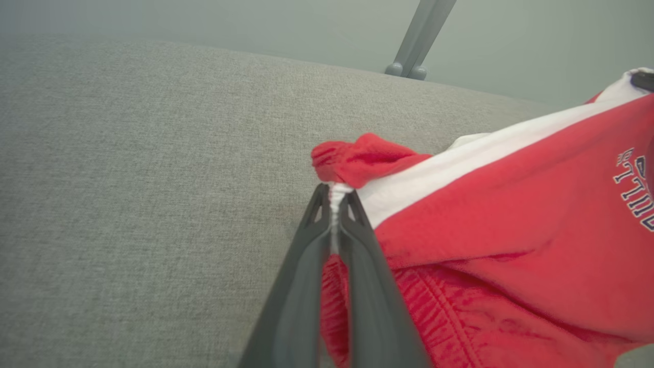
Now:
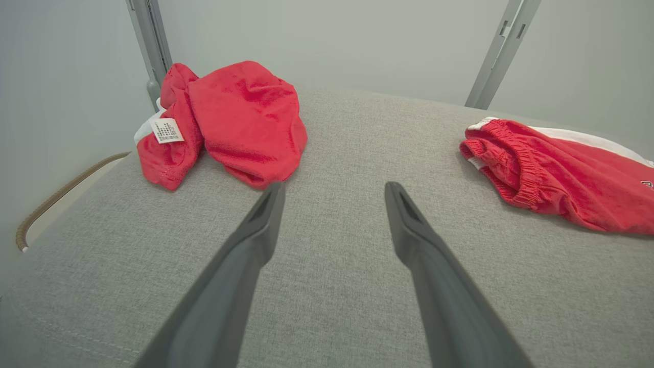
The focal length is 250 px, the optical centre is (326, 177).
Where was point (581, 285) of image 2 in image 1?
out of view
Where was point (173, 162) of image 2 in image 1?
out of view
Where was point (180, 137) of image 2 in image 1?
out of view
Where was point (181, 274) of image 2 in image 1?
out of view
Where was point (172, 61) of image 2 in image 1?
out of view
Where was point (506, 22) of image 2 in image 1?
out of view
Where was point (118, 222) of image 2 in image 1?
out of view
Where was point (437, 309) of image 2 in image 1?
on the gripper
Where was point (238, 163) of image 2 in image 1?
out of view
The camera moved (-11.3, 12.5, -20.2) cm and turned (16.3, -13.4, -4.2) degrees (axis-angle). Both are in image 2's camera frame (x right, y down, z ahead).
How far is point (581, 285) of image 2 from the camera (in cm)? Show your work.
Same point in image 1: out of view, so can't triangulate
Depth ~ 20.2 cm
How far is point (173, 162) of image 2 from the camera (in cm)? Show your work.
Same point in image 1: out of view, so can't triangulate
Depth ~ 25.6 cm
